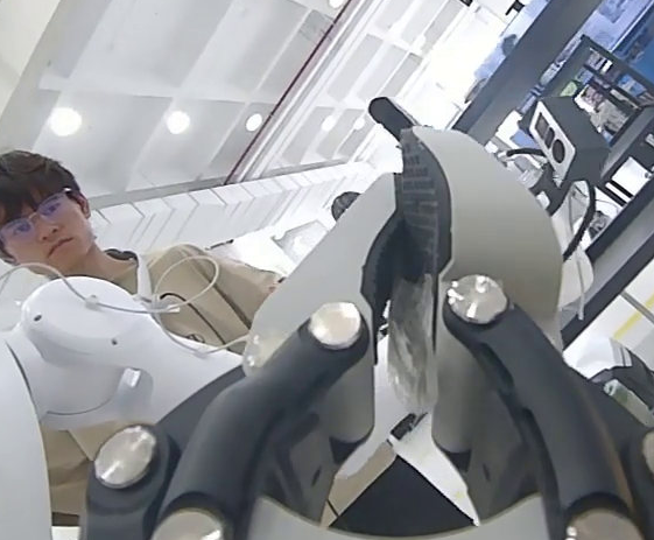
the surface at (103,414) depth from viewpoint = 63.0 centimetres.
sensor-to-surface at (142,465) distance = 8.0 centimetres.
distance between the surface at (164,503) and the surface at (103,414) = 59.8 centimetres.
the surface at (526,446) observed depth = 7.9 centimetres.
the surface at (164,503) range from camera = 7.6 centimetres.
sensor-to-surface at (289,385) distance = 8.6 centimetres.
